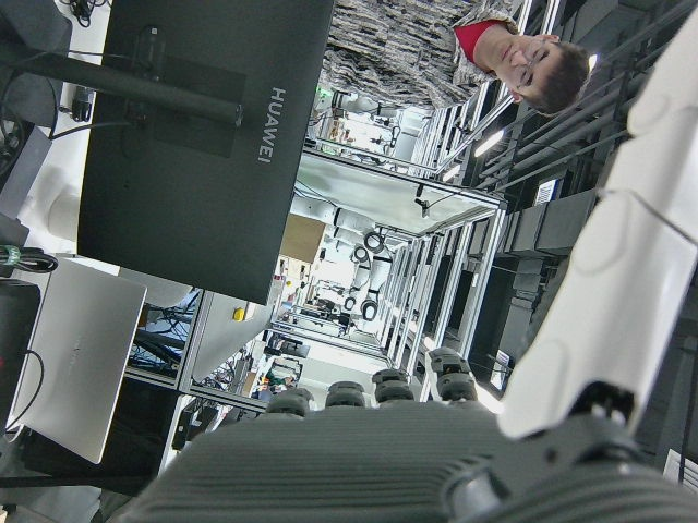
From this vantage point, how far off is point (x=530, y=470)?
0.080 meters

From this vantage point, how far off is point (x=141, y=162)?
0.756 meters

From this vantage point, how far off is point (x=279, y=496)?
0.086 meters

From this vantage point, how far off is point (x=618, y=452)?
0.075 meters

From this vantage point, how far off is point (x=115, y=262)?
0.796 meters

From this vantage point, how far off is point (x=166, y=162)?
0.750 meters

